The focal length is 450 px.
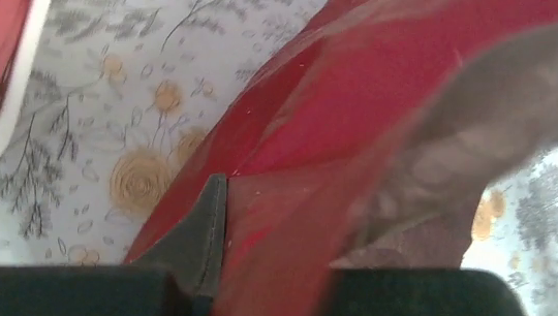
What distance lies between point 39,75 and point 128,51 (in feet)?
0.176

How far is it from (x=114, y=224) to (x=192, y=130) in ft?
0.245

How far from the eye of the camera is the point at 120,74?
24.9 cm

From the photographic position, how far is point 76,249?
8.87 inches

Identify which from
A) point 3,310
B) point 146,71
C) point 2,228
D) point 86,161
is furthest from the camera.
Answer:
point 146,71

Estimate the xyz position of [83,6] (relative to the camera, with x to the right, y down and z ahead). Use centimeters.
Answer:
(-11.2, -8.6, 23.8)

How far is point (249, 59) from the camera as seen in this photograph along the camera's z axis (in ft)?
1.021

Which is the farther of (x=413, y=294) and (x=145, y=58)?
(x=145, y=58)

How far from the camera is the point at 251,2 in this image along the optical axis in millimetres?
318

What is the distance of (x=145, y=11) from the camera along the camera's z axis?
0.263m

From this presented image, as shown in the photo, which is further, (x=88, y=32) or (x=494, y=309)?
(x=88, y=32)

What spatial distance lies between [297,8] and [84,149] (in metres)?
0.200

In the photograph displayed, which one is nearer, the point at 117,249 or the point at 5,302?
the point at 5,302

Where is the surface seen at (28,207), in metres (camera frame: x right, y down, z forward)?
(-0.125, 0.025, 0.212)

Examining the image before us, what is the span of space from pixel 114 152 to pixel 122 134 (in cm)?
1.1

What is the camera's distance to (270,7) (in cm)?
32.9

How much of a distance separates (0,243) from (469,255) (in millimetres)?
414

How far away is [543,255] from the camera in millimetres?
562

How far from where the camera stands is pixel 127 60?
253 millimetres

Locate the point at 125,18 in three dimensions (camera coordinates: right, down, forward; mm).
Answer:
(-92, -84, 254)

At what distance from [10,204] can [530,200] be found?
0.556 meters

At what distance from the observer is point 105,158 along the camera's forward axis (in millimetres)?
240

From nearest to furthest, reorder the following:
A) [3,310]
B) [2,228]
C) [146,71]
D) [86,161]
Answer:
1. [3,310]
2. [2,228]
3. [86,161]
4. [146,71]
